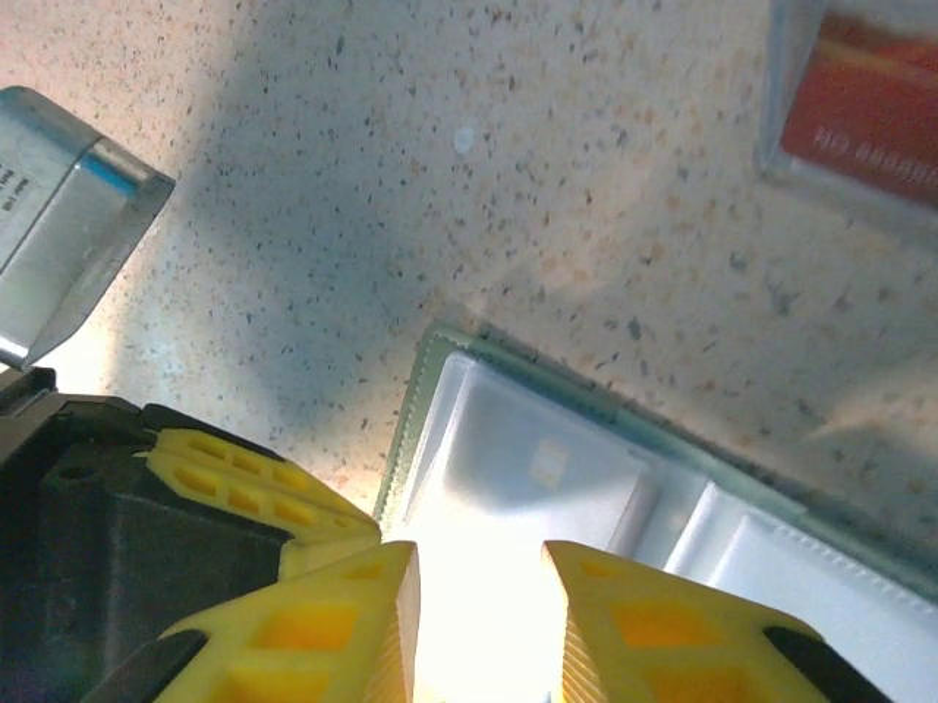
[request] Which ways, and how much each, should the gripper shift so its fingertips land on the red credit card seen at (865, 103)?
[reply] Right: 63 mm, up: 68 mm, forward: 34 mm.
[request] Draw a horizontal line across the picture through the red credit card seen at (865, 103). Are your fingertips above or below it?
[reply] Below.
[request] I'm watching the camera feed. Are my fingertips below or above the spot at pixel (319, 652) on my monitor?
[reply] Above.
